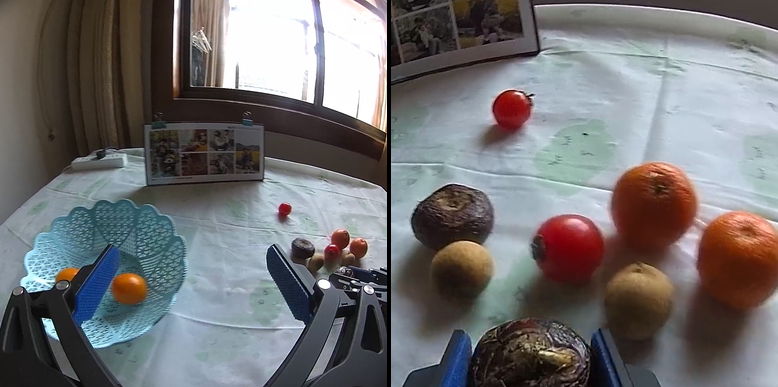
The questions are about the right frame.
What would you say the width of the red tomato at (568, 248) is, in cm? 2.9 centimetres
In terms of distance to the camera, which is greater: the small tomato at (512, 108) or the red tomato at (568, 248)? The small tomato
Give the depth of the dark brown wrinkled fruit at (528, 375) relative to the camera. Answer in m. 0.097 metres
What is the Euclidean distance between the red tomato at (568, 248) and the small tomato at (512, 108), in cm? 13.1 centimetres
